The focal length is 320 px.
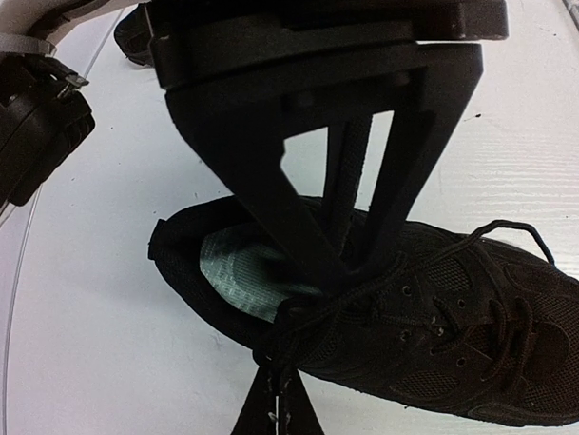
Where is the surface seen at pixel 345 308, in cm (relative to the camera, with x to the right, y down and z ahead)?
(2.2, 3.5, 12.2)

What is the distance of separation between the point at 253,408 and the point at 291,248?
1.62 inches

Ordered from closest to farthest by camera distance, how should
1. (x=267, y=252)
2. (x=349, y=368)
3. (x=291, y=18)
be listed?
(x=291, y=18), (x=349, y=368), (x=267, y=252)

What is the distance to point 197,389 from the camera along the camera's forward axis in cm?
23.0

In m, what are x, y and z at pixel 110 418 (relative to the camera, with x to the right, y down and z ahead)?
(-0.177, 0.203, 0.248)

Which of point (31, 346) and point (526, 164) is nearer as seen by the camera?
point (526, 164)

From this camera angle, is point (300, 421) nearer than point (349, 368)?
Yes

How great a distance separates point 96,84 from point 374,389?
546mm

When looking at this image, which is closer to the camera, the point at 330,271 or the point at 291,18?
the point at 291,18

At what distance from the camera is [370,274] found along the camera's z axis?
0.10 m

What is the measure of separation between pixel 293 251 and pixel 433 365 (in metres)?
0.09

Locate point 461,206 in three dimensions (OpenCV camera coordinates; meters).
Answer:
(0.120, -0.007, 0.205)

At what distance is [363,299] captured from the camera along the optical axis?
0.395 ft

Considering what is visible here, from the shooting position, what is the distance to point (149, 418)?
0.771ft

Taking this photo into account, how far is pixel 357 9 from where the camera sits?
4.3 cm

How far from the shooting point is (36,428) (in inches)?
11.05

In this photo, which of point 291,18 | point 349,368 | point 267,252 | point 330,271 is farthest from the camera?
point 267,252

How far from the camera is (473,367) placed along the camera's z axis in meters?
0.11

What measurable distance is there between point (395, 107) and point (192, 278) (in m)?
0.11

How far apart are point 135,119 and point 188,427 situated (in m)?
0.34

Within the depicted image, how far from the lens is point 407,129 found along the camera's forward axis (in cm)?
7.2

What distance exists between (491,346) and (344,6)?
0.454 ft

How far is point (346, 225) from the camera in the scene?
0.12 meters
